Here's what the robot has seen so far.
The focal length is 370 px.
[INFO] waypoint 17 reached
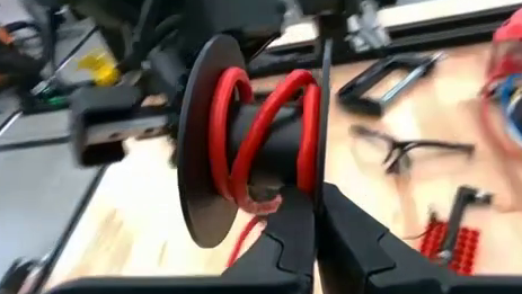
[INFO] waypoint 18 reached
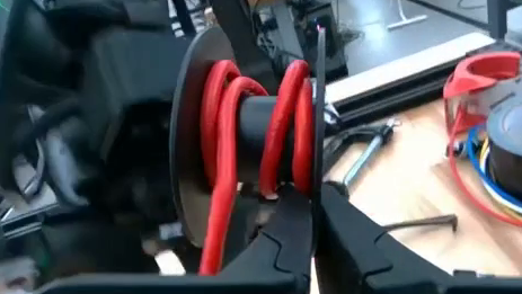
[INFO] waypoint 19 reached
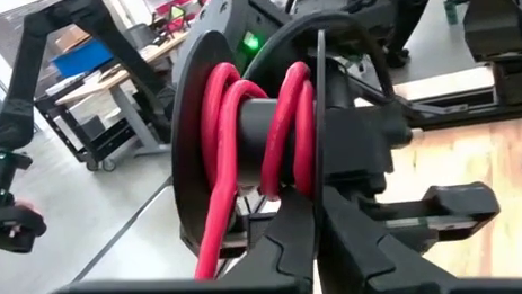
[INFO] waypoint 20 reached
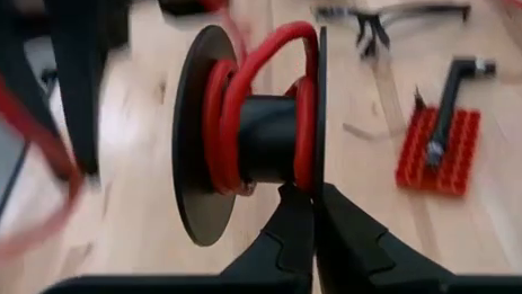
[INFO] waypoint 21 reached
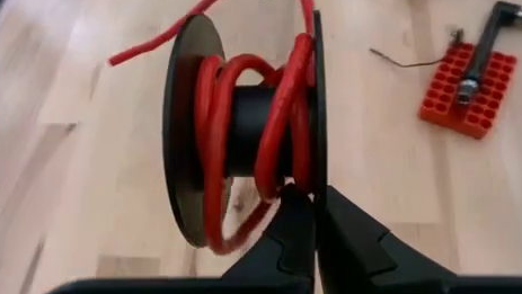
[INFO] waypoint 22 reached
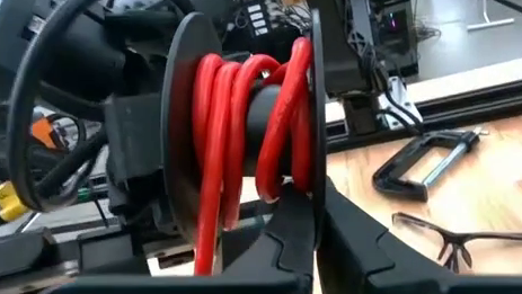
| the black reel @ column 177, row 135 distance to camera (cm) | 10.5 |
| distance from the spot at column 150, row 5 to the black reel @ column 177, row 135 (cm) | 13.7 |
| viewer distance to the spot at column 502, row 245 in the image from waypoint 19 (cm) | 34.8 |
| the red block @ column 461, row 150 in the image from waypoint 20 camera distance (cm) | 23.6 |
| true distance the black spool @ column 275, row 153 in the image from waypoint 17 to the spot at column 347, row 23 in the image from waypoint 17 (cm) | 53.1 |
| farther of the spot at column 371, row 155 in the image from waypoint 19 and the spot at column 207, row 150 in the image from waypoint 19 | spot at column 371, row 155 in the image from waypoint 19 |
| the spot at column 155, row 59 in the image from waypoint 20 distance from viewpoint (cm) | 45.4 |
